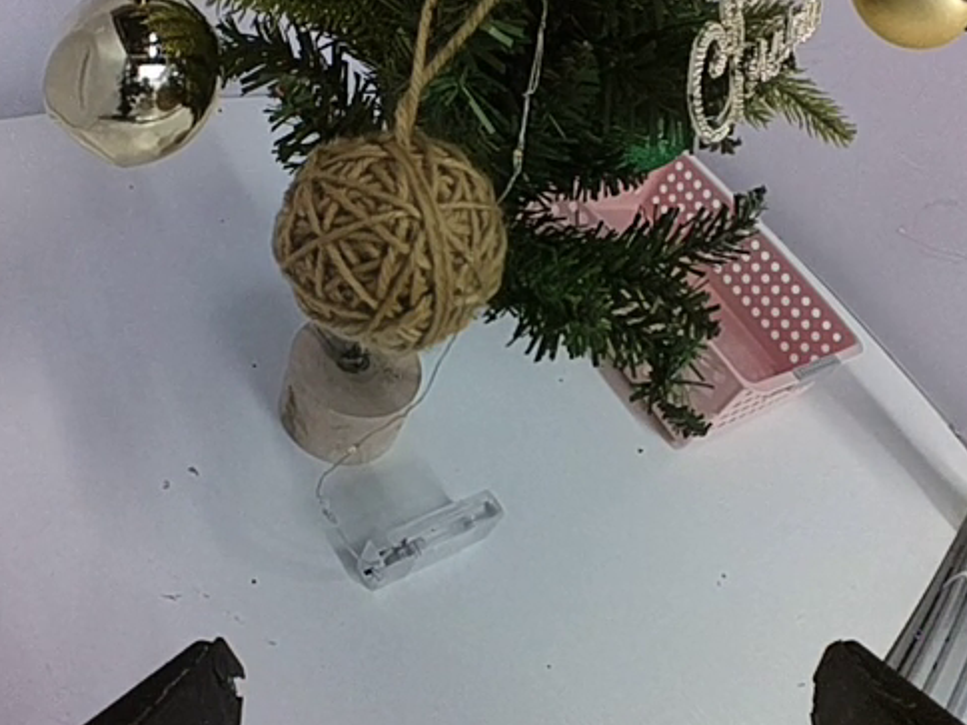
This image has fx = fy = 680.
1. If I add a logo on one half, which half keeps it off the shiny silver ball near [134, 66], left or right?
Right
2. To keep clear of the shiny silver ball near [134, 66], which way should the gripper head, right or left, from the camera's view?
Right
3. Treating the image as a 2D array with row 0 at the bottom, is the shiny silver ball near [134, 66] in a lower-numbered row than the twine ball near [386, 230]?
No
